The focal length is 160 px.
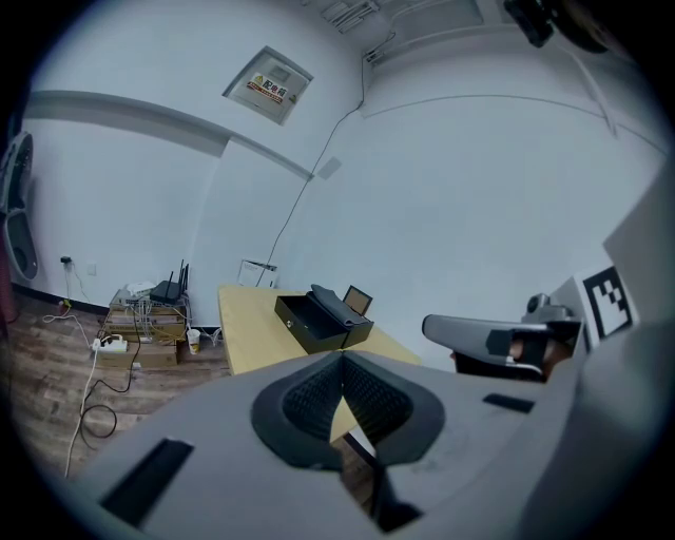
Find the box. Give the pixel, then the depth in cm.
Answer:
(316, 321), 56.2 cm

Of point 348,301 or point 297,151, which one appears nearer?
point 348,301

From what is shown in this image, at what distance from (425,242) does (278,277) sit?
1191mm

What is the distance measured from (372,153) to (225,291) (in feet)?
3.670

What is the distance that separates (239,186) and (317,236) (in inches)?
25.16

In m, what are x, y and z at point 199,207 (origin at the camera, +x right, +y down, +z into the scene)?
(-0.898, -0.411, 0.796)

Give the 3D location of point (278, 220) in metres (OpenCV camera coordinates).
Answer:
(-0.456, -0.380, 1.142)

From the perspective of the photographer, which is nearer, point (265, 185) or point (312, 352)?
point (312, 352)

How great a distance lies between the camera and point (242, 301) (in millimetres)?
493

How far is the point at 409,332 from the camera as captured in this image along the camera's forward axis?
0.629 m

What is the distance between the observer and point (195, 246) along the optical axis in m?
0.832

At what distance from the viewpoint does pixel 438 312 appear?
0.564 meters

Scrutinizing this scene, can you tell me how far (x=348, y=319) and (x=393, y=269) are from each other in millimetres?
366

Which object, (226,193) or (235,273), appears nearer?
(226,193)

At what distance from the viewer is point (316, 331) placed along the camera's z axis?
525mm

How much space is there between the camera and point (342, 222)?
976mm

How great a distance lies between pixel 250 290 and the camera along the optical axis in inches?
23.33

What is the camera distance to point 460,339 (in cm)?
10.8
